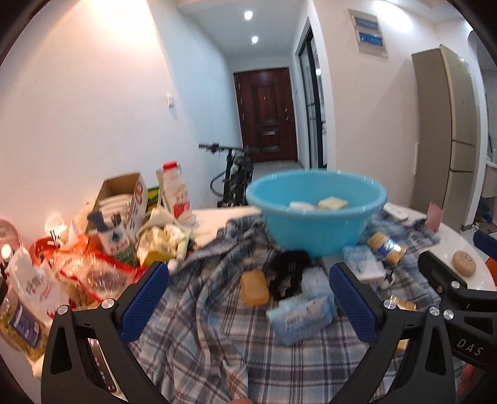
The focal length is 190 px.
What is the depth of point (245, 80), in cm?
339.6
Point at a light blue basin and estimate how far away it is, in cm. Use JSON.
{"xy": [317, 214], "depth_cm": 25.5}
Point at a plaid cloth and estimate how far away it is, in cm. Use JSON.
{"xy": [202, 336], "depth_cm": 20.5}
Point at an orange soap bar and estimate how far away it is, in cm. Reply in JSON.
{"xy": [254, 287], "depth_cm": 28.3}
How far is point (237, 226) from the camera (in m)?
0.466
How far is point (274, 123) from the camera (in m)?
3.736
